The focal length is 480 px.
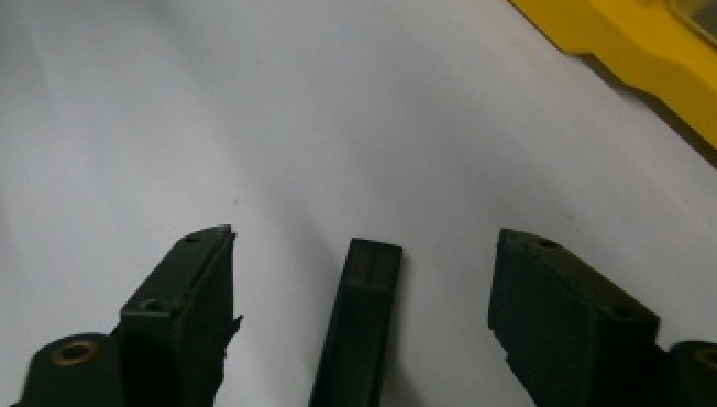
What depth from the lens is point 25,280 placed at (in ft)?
0.483

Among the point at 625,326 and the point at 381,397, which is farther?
the point at 381,397

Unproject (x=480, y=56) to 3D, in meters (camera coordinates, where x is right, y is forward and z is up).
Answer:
(0.045, 0.184, 0.054)

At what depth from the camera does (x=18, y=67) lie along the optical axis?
0.619 ft

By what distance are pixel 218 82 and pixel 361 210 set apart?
77 millimetres

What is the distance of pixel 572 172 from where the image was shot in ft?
0.529

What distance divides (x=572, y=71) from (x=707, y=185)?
57mm

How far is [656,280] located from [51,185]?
0.654 ft

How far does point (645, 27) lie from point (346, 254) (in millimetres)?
114

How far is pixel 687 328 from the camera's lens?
13.9 centimetres

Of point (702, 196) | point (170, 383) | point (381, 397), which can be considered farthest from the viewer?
point (702, 196)

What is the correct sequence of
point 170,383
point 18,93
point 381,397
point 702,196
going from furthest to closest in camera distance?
point 18,93, point 702,196, point 381,397, point 170,383

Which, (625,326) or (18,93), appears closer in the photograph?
(625,326)

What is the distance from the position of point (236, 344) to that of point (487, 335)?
2.86 inches

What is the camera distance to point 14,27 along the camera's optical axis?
0.199 m

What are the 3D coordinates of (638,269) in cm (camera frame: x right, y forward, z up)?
(8.2, 14.6, -2.0)

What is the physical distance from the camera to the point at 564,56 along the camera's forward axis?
0.601ft

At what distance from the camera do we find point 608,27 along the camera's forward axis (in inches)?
6.29

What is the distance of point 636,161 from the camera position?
0.534 ft

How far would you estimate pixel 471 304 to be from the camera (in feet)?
0.466

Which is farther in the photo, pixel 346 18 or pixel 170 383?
pixel 346 18

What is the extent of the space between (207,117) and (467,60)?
98 mm

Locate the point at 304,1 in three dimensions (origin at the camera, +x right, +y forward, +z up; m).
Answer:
(-0.023, 0.200, 0.083)
